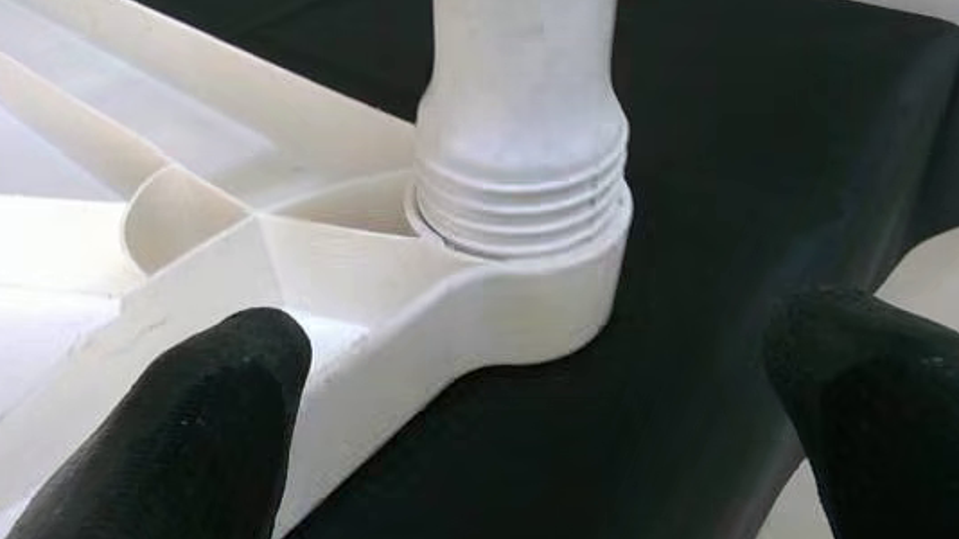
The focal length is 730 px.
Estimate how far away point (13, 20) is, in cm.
37.4
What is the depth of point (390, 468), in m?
0.167
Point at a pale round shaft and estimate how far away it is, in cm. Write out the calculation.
Location: (521, 117)
Edge pixels: (435, 28), (611, 33)
Size in the image = √((611 - 435)² + (33 - 28)²) = 176 px
Real size ≈ 3.8 cm
Depth = focal length × real size / size in the image = 730 × 3.8 / 176 = 15.8 cm
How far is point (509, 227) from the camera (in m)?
0.165
